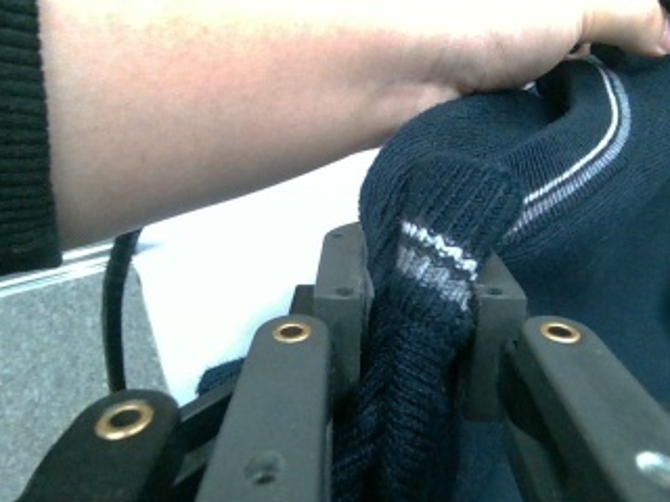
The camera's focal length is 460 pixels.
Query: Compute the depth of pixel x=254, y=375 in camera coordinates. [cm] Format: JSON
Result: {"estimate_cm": 6.4}
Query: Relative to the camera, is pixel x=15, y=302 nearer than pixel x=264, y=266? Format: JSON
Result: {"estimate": false}
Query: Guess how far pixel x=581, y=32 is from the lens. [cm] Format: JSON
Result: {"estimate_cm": 15.7}
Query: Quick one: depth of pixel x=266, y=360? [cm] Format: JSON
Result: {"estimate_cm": 6.7}
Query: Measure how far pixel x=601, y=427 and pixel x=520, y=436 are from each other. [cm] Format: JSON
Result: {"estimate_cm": 1.8}
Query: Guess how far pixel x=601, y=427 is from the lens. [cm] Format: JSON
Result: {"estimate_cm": 5.2}
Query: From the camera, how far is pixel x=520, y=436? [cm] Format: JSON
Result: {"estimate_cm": 6.8}
